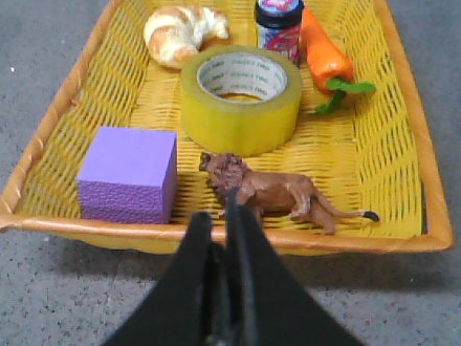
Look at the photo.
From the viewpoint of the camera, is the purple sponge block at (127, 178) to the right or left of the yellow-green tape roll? Left.
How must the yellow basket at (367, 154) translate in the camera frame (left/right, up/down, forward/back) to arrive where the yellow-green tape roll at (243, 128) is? 103 mm left / 22 mm up / 2 mm back.
